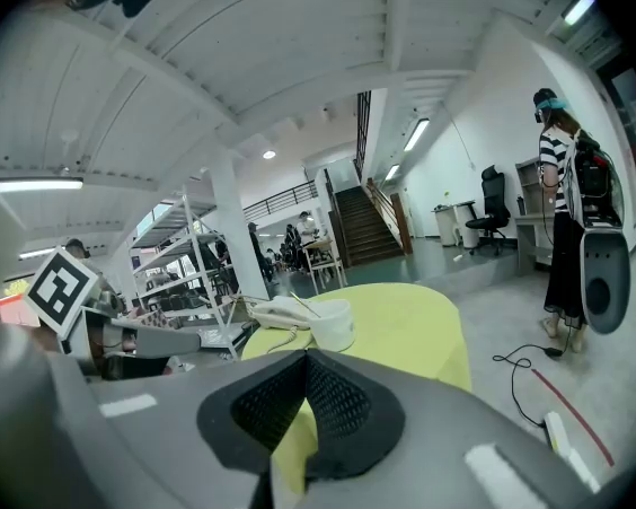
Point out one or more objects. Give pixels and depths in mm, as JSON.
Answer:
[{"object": "cup", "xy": [332, 324], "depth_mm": 314}]

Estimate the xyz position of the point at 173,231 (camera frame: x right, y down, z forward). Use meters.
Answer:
(-2.268, -0.393, 2.166)

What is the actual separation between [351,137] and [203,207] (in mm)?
6786

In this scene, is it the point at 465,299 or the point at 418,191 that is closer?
the point at 465,299

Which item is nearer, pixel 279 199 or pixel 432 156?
pixel 432 156

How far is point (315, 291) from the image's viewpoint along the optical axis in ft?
7.90

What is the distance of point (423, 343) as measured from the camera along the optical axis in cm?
26.1

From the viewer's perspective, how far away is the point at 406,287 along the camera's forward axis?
53.6 cm

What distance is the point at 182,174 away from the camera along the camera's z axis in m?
2.04

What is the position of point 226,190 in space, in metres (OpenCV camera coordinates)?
(-1.101, -0.797, 1.850)

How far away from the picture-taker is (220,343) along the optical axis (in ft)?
5.12

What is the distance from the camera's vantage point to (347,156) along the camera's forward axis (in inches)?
260.36

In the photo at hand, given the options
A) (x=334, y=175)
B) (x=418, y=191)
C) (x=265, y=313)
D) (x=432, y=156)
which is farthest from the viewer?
(x=334, y=175)

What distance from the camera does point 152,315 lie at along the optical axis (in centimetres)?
128.4

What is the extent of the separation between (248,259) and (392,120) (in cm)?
307.8

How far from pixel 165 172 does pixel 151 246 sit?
1.35 m

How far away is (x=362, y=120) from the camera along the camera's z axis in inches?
140.79

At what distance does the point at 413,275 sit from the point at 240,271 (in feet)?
6.78
